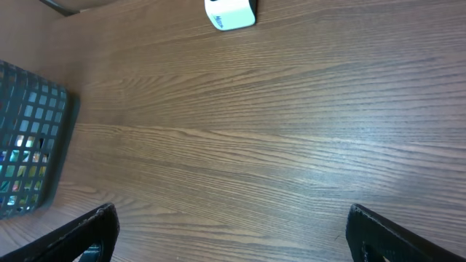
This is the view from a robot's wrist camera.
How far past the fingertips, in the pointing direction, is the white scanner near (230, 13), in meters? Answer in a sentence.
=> The remaining forward travel before the fingers are even with the white scanner near (230, 13) is 0.420 m.
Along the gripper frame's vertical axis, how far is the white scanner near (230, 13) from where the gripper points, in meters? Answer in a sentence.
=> The up/down offset of the white scanner near (230, 13) from the tool axis, in gripper coordinates, is 0.087 m up.
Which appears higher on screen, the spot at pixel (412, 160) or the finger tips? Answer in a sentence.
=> In the photo, the spot at pixel (412, 160) appears higher than the finger tips.
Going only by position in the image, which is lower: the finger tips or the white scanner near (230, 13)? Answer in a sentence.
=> In the image, the finger tips appear lower than the white scanner near (230, 13).
